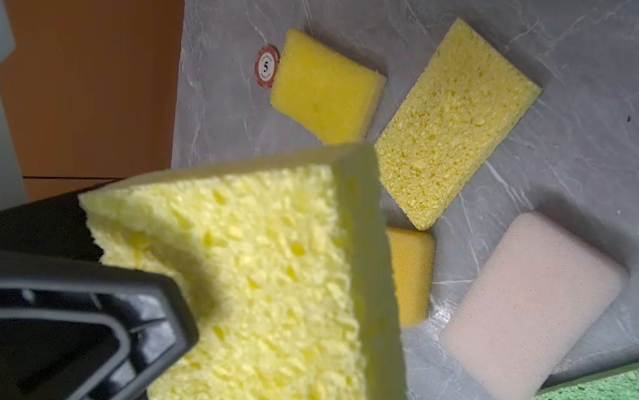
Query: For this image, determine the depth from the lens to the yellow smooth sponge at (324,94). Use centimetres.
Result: Around 37 cm
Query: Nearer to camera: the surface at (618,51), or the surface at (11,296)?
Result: The surface at (11,296)
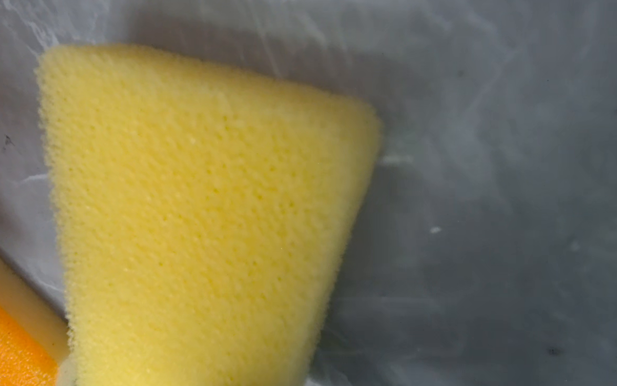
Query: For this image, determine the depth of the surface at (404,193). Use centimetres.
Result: Around 8 cm
